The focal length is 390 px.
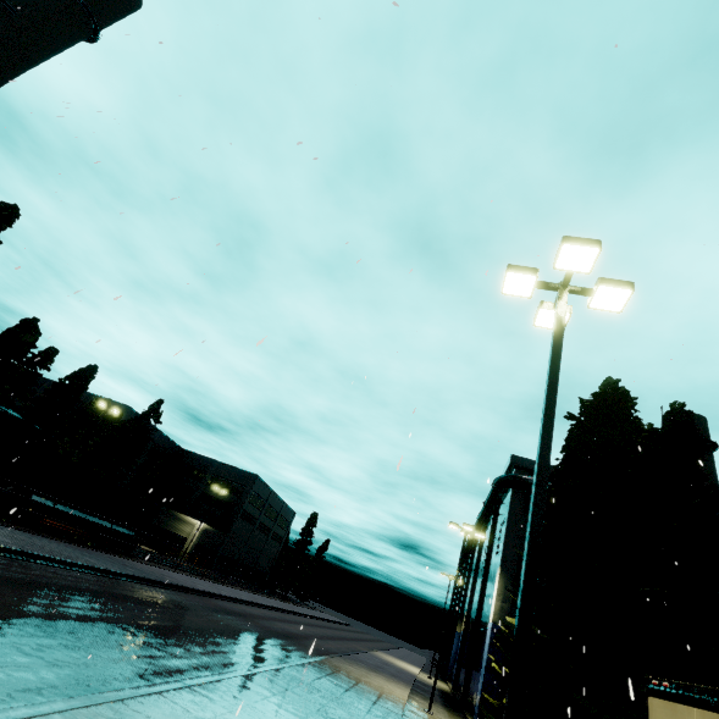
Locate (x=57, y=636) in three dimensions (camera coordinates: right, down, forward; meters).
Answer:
(-7.70, 7.10, 10.25)

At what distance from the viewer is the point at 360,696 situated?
56.1 feet

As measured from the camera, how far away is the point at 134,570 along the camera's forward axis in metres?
25.9

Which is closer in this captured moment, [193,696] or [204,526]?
[193,696]

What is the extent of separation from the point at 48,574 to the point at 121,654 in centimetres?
837

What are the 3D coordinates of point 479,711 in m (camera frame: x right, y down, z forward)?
(6.62, 19.20, 21.29)

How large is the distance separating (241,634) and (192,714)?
15.5 metres

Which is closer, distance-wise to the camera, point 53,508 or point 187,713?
point 187,713

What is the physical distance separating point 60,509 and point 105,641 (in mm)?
18991

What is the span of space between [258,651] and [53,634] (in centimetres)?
1152

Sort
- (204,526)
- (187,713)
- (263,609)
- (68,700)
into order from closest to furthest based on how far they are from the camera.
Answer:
(68,700) < (187,713) < (263,609) < (204,526)

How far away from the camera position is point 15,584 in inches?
518

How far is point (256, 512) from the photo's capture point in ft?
228

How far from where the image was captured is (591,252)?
722 cm

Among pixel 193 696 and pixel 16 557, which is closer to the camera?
pixel 193 696

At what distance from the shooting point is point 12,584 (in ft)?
42.8

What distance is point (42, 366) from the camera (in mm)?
56956

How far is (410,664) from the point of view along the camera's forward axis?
46.2 m

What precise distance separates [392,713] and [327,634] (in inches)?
1231

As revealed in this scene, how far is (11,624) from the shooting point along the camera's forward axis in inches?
385

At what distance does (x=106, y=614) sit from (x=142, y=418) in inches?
1388

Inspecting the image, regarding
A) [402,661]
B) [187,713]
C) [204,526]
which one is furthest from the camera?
[204,526]

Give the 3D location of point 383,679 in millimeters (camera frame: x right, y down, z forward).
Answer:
(1664, 20516, 25155)
